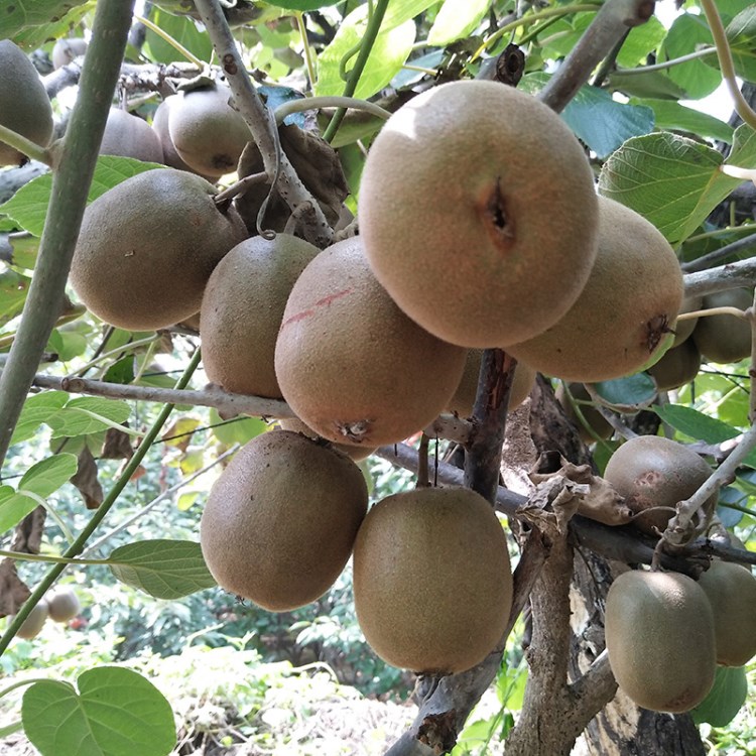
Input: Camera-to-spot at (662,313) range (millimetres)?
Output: I'd estimate 304 mm.
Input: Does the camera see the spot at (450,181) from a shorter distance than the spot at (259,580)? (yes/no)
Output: yes
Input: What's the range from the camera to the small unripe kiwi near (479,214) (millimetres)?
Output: Looks like 256 mm.
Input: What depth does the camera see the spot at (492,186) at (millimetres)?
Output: Close to 256 mm.
